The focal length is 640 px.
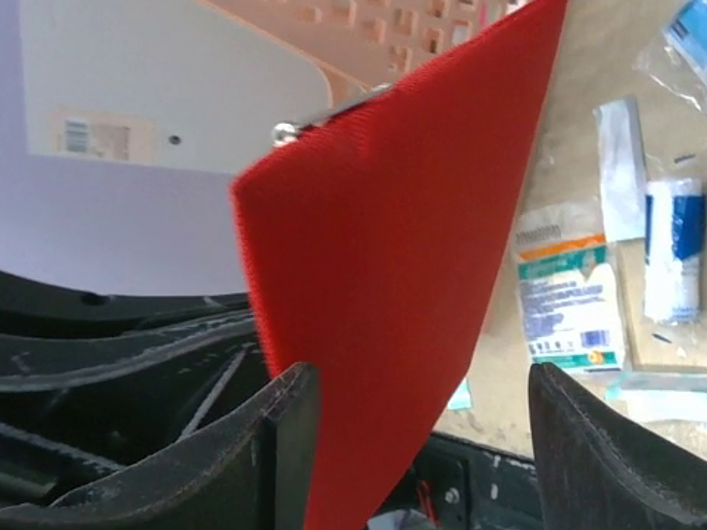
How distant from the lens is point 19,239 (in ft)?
2.489

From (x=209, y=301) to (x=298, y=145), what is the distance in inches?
3.71

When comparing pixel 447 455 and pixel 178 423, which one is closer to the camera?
pixel 178 423

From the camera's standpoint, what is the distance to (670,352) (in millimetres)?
377

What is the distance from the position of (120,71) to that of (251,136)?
0.368 feet

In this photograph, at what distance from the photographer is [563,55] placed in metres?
0.439

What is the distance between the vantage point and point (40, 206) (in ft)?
2.524

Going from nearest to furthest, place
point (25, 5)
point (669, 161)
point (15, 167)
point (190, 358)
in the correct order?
point (190, 358)
point (669, 161)
point (25, 5)
point (15, 167)

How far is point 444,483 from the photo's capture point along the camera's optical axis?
1.924 ft

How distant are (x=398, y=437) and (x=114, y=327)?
9.8 cm

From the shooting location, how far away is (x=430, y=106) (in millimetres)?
155

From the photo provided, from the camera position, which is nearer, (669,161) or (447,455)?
(669,161)

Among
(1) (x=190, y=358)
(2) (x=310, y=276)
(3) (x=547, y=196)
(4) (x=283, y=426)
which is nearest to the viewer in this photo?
(4) (x=283, y=426)

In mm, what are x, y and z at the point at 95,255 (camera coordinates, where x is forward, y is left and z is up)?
(792, 300, 10)

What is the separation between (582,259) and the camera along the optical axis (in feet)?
1.410

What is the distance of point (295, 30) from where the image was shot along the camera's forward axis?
13.91 inches

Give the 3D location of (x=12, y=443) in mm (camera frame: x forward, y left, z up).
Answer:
(186, 94, -50)

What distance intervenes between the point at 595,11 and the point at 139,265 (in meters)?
0.601

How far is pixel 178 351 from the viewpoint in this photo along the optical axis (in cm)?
20.0

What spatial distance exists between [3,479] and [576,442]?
160mm

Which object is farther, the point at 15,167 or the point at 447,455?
the point at 15,167

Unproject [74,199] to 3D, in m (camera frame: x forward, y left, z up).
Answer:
(0.785, 0.319, 0.074)
